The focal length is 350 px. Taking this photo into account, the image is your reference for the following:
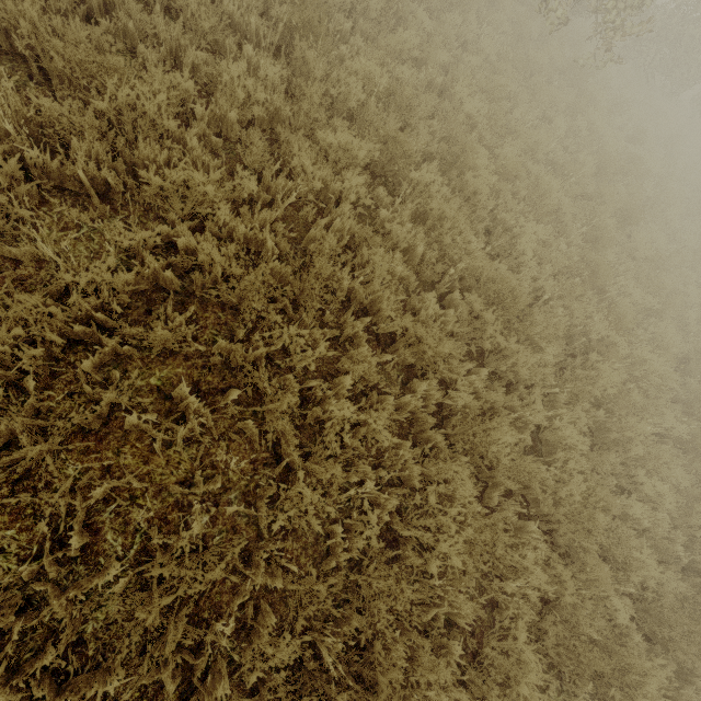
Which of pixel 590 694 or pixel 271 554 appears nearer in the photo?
pixel 271 554

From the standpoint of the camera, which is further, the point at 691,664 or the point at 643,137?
the point at 643,137

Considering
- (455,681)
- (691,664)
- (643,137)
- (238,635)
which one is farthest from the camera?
(643,137)

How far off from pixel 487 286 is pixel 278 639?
4.50 meters

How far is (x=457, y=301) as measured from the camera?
4.79 m

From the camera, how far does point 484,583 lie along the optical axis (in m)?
3.73

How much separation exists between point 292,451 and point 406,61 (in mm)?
6926

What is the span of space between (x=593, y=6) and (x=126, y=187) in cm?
1195

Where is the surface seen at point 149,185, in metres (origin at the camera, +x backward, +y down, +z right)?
(-3.30, -1.55, -1.89)

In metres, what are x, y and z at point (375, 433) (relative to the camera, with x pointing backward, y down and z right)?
(-3.42, 0.81, 0.24)

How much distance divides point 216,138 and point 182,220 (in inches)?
42.6

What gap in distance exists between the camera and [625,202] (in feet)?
27.0

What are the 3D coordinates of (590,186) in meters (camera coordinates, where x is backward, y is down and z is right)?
(-7.70, -3.60, 5.28)

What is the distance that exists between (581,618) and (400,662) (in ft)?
7.76

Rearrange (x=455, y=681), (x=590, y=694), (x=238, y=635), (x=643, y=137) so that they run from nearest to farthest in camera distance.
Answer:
(x=238, y=635)
(x=455, y=681)
(x=590, y=694)
(x=643, y=137)

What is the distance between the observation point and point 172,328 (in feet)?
9.64

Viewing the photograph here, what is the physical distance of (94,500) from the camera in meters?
2.38

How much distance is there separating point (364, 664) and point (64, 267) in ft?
13.4

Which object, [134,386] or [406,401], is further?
[406,401]

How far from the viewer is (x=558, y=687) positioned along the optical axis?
3.82m

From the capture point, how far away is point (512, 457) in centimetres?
396

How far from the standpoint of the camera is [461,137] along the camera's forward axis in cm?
555

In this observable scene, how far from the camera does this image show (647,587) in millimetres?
4844
